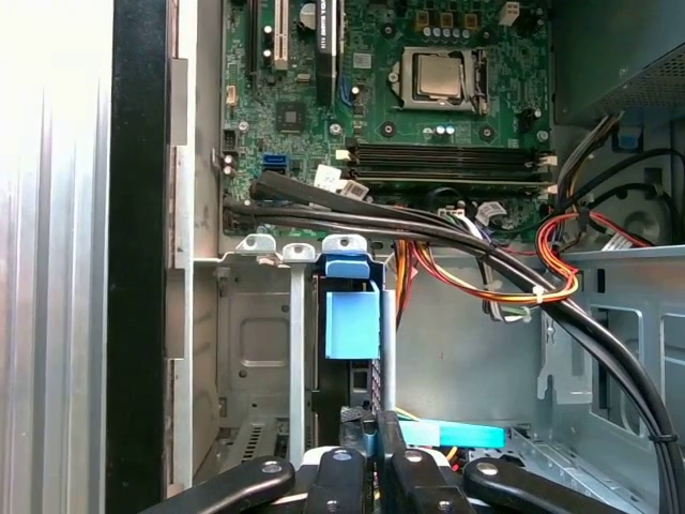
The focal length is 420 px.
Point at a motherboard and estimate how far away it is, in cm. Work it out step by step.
Position in the image: (414, 99)
Edge pixels: (223, 114), (549, 114)
Size in the image = 549 − 223 = 326 px
Real size ≈ 24.5 cm
Distance = focal length × real size ÷ size in the image = 420 × 24.5 ÷ 326 = 31.6 cm
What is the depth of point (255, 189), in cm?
26.0
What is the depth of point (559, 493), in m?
0.091
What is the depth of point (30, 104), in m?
0.311
